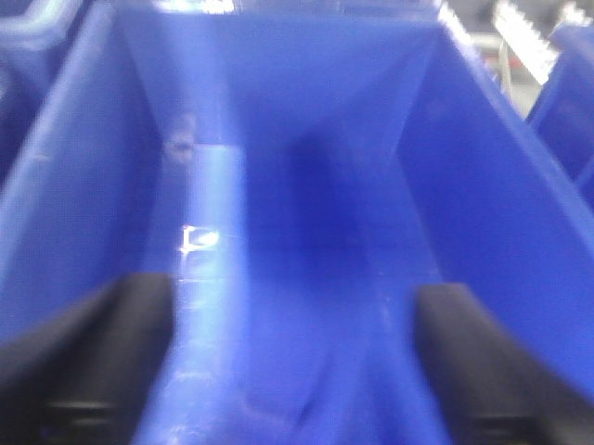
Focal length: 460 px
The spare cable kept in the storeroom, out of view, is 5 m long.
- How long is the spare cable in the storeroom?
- 5 m
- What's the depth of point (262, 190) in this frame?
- Roughly 0.509 m from the viewpoint.
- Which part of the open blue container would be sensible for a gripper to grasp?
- its upper rim
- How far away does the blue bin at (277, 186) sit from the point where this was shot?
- It's 0.516 m away.
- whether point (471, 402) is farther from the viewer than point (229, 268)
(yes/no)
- No
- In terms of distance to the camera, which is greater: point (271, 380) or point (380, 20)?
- I think point (380, 20).
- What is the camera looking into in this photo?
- an open blue container
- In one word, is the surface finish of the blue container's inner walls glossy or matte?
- glossy
